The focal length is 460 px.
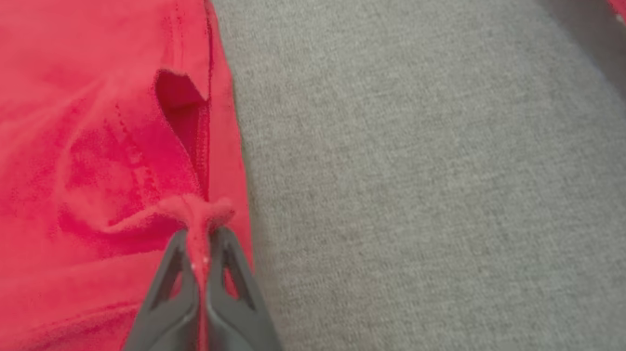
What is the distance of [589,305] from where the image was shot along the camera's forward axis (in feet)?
0.498

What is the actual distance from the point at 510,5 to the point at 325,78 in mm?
86

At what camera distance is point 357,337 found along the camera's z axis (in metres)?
0.147

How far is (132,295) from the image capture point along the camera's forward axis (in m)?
0.140

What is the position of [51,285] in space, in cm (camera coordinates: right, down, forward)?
(-9.2, 3.8, 14.6)

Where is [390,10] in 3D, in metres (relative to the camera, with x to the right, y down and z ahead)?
(0.033, -0.074, 0.226)

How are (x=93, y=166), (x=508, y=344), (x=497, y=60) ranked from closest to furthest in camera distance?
(x=508, y=344) → (x=93, y=166) → (x=497, y=60)

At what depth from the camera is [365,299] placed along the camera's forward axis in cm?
15.3

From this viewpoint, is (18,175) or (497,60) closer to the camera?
(18,175)

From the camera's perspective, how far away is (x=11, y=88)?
20.8 centimetres

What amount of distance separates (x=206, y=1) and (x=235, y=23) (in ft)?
0.075

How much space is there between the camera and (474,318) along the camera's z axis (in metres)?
0.150

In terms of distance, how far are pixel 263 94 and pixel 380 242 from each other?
0.271ft

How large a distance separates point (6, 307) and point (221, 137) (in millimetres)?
103

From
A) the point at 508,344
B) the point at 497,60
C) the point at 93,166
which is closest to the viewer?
the point at 508,344

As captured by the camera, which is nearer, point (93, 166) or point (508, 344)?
point (508, 344)

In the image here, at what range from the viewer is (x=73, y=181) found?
167 mm

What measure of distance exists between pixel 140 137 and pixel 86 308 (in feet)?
0.220

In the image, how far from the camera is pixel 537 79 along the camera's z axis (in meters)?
0.199

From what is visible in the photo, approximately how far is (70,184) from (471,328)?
0.151 m

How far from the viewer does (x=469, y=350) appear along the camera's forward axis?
0.477ft

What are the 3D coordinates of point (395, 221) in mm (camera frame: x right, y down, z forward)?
(28, 16, 167)

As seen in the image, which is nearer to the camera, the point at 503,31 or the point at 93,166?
the point at 93,166
